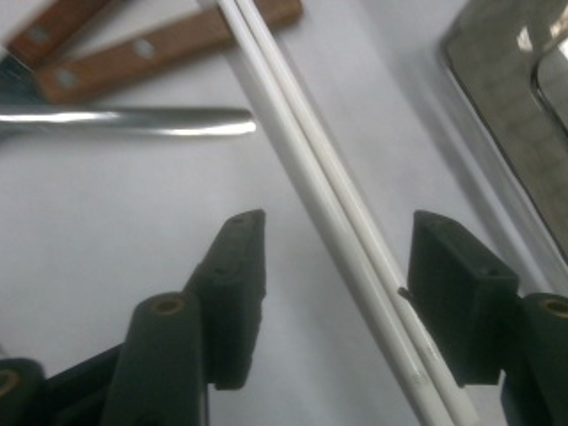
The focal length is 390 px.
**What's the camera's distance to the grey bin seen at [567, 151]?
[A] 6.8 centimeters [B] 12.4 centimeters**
B

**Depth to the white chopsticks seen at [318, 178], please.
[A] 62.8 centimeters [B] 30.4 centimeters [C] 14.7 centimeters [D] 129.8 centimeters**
C

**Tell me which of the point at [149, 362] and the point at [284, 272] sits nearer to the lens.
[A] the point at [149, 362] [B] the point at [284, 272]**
A

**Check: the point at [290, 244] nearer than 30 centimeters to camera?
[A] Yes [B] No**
A

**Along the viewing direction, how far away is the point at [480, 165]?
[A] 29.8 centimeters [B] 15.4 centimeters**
B

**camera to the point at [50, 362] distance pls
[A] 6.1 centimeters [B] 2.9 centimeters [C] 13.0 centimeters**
C

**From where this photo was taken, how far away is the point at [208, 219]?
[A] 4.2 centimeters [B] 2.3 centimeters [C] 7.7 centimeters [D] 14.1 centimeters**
D

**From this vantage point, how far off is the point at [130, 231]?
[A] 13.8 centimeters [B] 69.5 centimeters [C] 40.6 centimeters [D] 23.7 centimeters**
A

